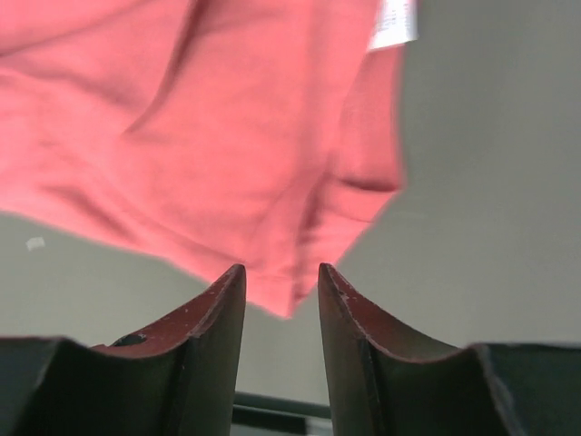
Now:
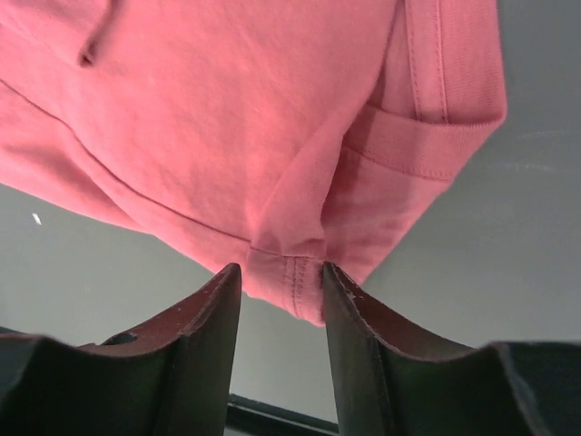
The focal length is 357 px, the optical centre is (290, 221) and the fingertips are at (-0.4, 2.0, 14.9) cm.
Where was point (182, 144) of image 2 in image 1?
[194, 192]
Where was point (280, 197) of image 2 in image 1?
[268, 229]
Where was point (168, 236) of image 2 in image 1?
[177, 256]
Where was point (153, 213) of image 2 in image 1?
[169, 239]
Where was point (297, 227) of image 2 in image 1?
[279, 250]
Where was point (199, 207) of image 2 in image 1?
[203, 236]
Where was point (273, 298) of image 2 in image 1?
[260, 301]
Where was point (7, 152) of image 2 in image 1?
[42, 190]
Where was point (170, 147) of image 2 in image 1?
[184, 193]
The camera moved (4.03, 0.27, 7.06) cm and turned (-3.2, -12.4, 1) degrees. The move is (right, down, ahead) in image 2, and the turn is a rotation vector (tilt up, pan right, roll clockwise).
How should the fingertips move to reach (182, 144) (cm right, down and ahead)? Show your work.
Match in image 1: (194, 192)
Lens distortion: small
Without the rotation = (194, 192) rotated by (3.2, 12.4, -1) degrees = (273, 174)
Disparity in x = 273 - 182 = 91 px
Pixels from centre = 273 - 290 = -17 px
Depth = (focal length * move right - pixels from centre * move ahead) / disparity = (357 * 4.03 - (-17) * 7.06) / 91 = (1438.71 - (-120.02)) / 91 = 1558.73 / 91 = 17.1 cm
Right of the camera = (x - centre x) * depth / focal length = (182 - 290) * 17.1 / 357 = -5.2 cm
Down from the camera = (y - centre y) * depth / focal length = (144 - 221) * 17.1 / 357 = -3.7 cm
From the fingertips = (right, down, depth) - fingertips = (-5.2, -3.7, 17.1) - (-0.4, 2.0, 14.9) = (-4.8, -5.7, 2.2) cm
Between the fingers? no
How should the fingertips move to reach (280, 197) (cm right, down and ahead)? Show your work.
Match in image 1: (268, 229)
Lens distortion: small
Without the rotation = (268, 229) rotated by (3.2, 12.4, -1) degrees = (346, 209)
Disparity in x = 346 - 280 = 66 px
Pixels from centre = 346 - 290 = 56 px
Depth = (focal length * move right - pixels from centre * move ahead) / disparity = (357 * 4.03 - 56 * 7.06) / 66 = (1438.71 - 395.36) / 66 = 1043.35 / 66 = 15.8 cm
Right of the camera = (x - centre x) * depth / focal length = (280 - 290) * 15.8 / 357 = -0.4 cm
Down from the camera = (y - centre y) * depth / focal length = (197 - 221) * 15.8 / 357 = -1.1 cm
From the fingertips = (right, down, depth) - fingertips = (-0.4, -1.1, 15.8) - (-0.4, 2.0, 14.9) = (0.0, -3.1, 0.9) cm
Between the fingers? no
